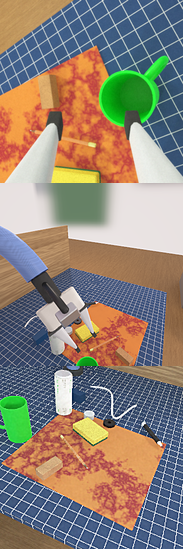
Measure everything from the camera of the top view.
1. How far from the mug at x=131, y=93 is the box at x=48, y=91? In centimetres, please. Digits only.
15.1
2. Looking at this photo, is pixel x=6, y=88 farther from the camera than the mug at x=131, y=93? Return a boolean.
true
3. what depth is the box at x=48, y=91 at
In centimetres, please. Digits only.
37.2
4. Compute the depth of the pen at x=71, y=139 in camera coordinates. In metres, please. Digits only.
0.377
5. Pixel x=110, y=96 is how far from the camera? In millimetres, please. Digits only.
290
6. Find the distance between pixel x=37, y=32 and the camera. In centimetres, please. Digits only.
40.7
